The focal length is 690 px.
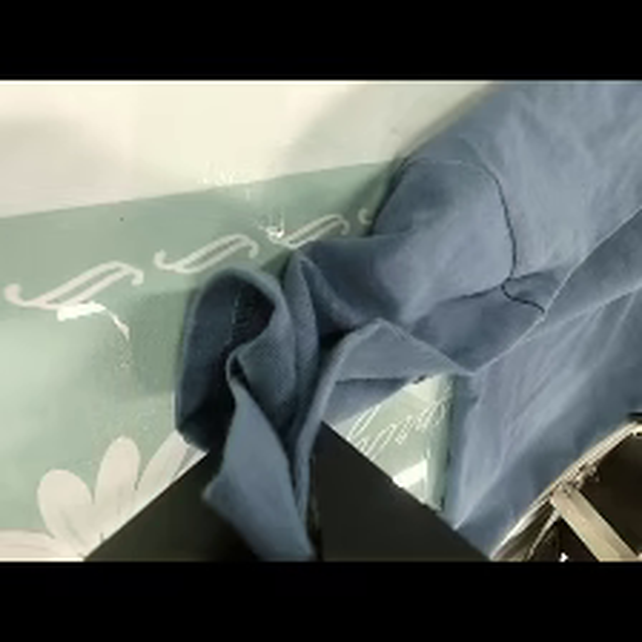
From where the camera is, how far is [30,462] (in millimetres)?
180

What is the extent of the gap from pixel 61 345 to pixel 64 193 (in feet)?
0.13

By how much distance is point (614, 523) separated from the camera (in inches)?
24.34

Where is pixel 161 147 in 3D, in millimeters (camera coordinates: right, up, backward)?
(-30, 41, -152)

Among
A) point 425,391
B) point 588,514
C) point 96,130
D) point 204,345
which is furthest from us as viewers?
point 588,514

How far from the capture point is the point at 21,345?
0.16m

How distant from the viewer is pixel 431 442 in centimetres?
36.5

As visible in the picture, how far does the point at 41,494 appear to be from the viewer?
189 millimetres

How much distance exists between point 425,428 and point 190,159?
227 mm

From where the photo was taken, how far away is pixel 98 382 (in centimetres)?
18.0

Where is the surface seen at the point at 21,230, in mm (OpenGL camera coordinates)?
(-57, 21, -141)

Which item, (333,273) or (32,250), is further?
(333,273)

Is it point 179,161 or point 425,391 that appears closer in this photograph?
point 179,161

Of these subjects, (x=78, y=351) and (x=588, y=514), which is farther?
(x=588, y=514)

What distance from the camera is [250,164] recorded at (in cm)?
17.3

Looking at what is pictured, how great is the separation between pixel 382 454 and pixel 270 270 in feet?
0.52

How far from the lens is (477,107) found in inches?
8.69

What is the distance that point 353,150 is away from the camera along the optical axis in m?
0.20

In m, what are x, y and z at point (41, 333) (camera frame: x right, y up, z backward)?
(-0.059, 0.000, -0.159)

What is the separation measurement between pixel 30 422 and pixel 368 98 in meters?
0.12

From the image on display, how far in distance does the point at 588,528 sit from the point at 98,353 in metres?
0.53

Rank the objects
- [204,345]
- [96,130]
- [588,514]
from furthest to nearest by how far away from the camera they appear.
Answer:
1. [588,514]
2. [204,345]
3. [96,130]
